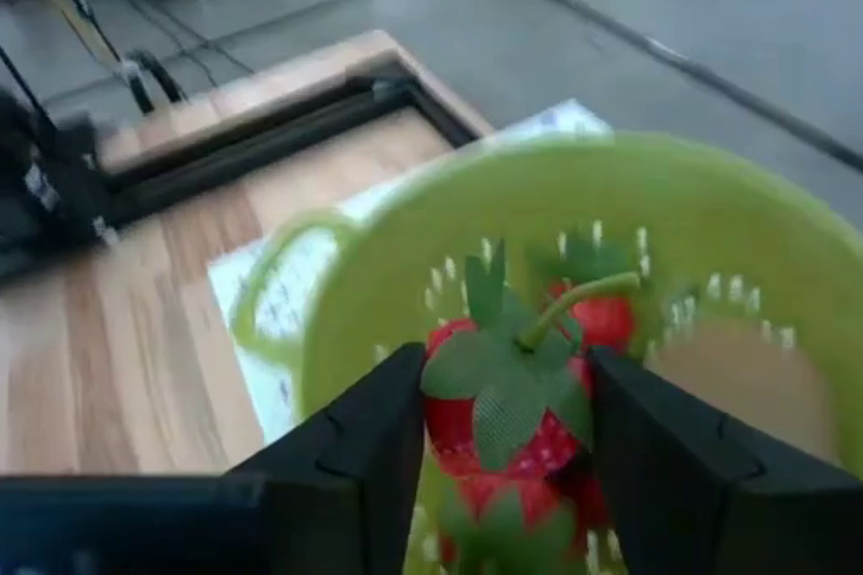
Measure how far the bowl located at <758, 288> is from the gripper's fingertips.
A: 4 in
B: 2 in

A: 4 in

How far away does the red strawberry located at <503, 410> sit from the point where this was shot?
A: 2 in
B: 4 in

B: 4 in

